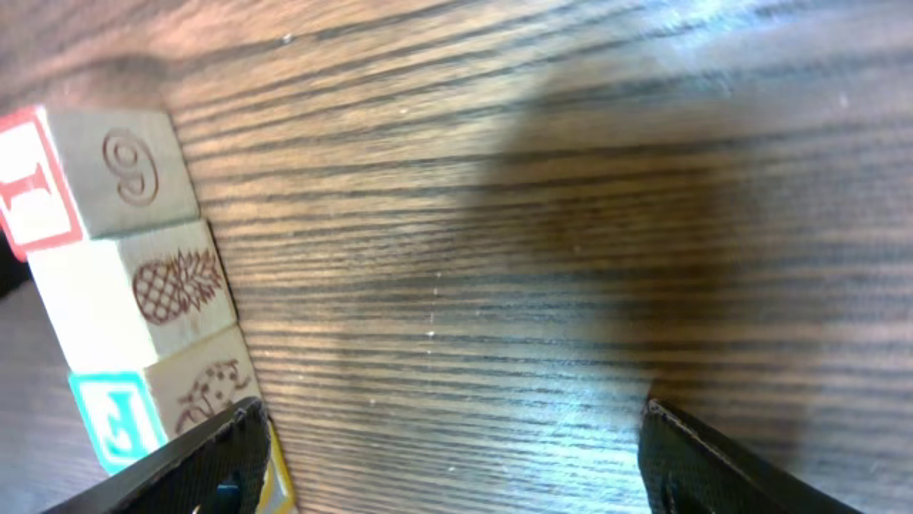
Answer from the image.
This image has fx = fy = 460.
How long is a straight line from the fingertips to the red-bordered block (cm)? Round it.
Approx. 10 centimetres.
